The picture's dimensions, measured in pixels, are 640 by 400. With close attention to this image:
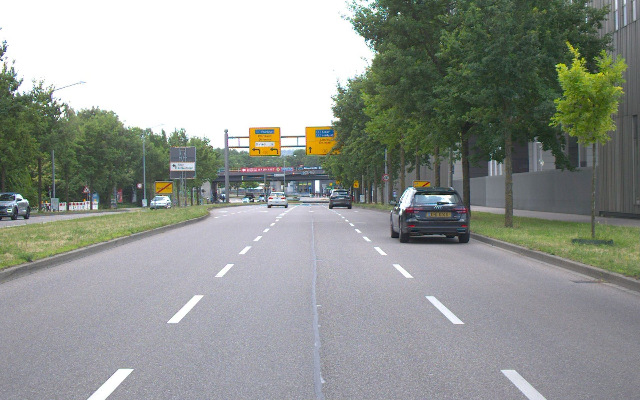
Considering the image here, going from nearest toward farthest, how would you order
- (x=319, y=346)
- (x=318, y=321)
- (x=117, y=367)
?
(x=117, y=367) < (x=319, y=346) < (x=318, y=321)

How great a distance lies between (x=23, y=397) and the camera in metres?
7.88

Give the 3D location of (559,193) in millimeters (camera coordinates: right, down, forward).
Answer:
(12894, -111, 60898)

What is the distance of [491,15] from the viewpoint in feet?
111

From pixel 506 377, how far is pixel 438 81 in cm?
3395

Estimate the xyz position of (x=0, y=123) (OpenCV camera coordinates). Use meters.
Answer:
(-18.71, -4.24, 67.24)

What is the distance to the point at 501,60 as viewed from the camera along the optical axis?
111 ft

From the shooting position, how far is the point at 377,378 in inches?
342

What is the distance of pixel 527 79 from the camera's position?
34.4m

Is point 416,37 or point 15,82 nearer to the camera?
point 416,37

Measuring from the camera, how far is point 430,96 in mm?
41736

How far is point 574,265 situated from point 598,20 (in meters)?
27.2

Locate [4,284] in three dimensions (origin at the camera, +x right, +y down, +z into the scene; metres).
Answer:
(-4.46, 1.26, 16.23)

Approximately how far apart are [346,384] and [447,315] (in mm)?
4642

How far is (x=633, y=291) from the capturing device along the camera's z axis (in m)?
16.0

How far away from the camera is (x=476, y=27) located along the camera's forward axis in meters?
36.3

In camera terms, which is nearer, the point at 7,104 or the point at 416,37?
the point at 416,37

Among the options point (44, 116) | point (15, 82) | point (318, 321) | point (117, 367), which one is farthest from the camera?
point (44, 116)

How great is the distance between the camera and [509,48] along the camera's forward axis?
32.8 metres

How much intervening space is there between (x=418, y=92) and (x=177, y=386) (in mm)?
34855

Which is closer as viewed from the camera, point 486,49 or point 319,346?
point 319,346

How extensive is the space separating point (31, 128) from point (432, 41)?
37968 mm

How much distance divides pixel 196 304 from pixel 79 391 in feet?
19.0
